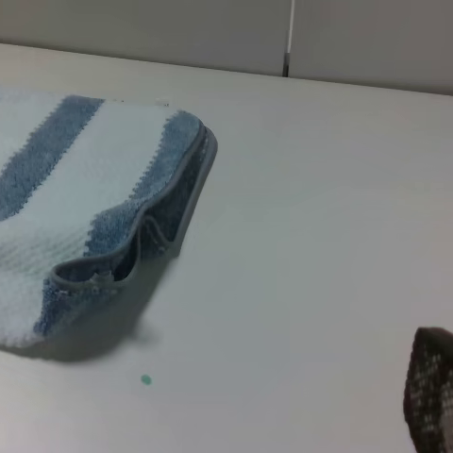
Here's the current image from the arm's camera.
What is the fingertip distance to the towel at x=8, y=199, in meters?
around 0.421 meters

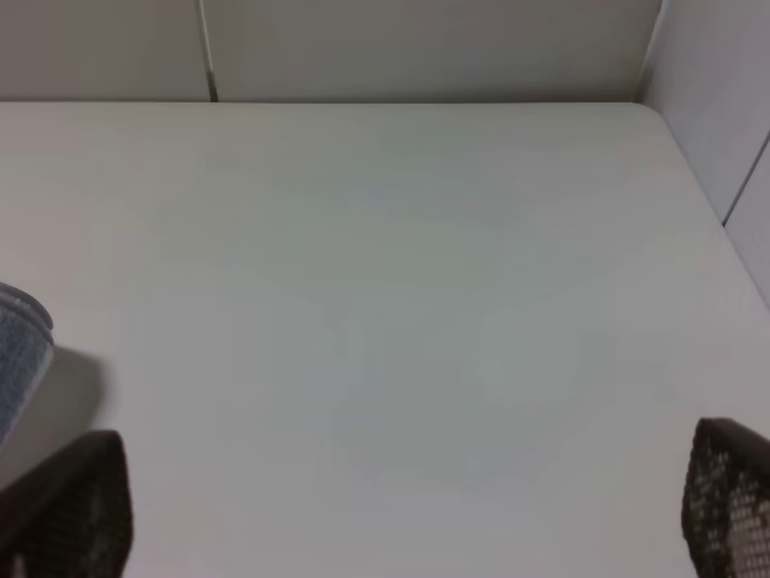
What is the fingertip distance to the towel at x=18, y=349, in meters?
around 0.324 meters

